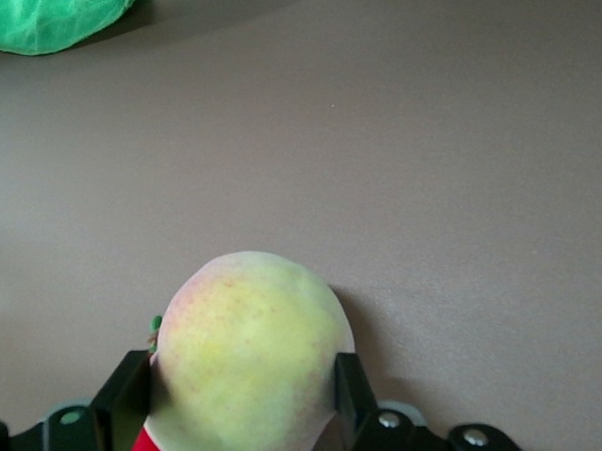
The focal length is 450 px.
What's the 3D distance the spot at pixel [112, 367] to the spot at pixel [358, 263]? Roughly is fine. about 15 centimetres
Who's farther from the camera here, the spot at pixel [237, 347] or the spot at pixel [394, 417]? the spot at pixel [237, 347]
Distance from the spot at pixel [522, 231] to the spot at pixel [237, 347]? Roughly is fine. about 12 centimetres
In this image, is the spot at pixel [522, 231] over 8 centimetres away from the camera? (yes/no) yes
Checking: how far is the spot at pixel [427, 263] from my camera right now? Roughly is fine. about 20 centimetres
Is the spot at pixel [91, 204] nearer than 50 centimetres to the camera or not? (yes/no) yes
I want to know how far the spot at pixel [358, 263] is from the camera. Roughly is fine. about 21 centimetres
From the camera, how far is the spot at pixel [112, 367]? Roughly is fine. about 24 centimetres
